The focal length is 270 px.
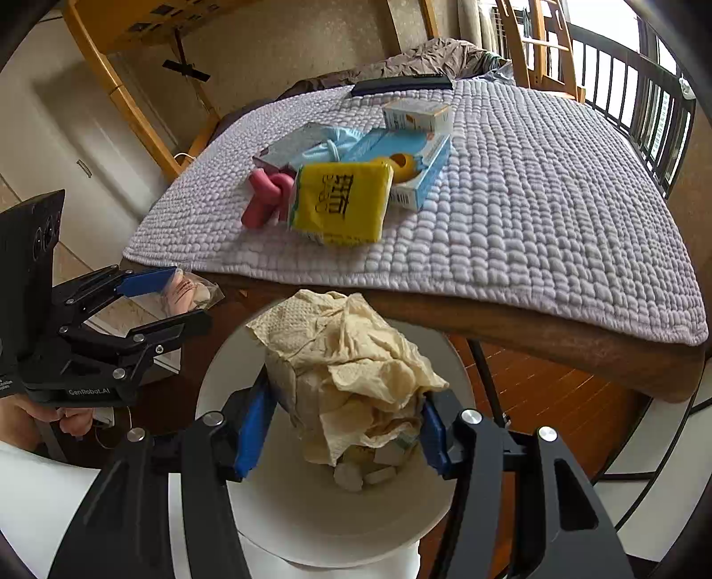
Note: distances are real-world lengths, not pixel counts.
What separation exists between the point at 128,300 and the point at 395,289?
4.570 feet

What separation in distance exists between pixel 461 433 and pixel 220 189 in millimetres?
346

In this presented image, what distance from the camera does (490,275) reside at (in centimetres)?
15.2

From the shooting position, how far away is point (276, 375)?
9.5cm

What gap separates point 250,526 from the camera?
7.31 inches

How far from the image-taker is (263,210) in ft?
0.708

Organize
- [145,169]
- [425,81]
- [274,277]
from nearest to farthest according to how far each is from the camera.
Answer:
[274,277]
[425,81]
[145,169]

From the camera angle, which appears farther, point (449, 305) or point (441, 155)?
point (441, 155)

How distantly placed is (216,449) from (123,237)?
1666 mm

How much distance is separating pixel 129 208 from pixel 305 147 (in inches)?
63.93

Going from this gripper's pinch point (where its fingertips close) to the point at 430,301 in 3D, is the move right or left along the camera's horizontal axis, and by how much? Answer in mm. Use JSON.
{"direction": "right", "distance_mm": 51}

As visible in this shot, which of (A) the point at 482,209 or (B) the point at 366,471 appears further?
(B) the point at 366,471

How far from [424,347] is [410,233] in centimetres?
9.6

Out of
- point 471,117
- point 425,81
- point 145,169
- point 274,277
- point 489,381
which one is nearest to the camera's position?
point 274,277

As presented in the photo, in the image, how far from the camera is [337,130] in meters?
0.221

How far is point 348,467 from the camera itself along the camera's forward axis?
339 mm

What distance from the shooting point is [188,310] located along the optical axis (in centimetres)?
14.7

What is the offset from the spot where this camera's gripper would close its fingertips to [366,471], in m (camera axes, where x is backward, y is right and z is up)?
(-0.213, 0.031, -0.209)

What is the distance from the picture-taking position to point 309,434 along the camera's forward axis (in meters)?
0.091

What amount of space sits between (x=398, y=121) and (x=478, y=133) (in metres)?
0.092

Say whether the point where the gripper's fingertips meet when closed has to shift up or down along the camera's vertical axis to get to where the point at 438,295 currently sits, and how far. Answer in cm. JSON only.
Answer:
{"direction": "up", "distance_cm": 4.0}

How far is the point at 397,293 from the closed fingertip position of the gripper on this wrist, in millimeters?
66

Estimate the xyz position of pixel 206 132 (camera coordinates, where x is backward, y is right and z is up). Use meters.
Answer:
(-1.452, -0.935, 1.149)

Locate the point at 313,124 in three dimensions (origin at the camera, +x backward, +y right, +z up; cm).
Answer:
(-27.4, -3.6, 20.5)

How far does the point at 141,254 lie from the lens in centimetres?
29.6

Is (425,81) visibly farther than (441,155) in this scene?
Yes

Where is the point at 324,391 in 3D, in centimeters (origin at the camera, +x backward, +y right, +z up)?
(-8.3, -0.6, -2.8)
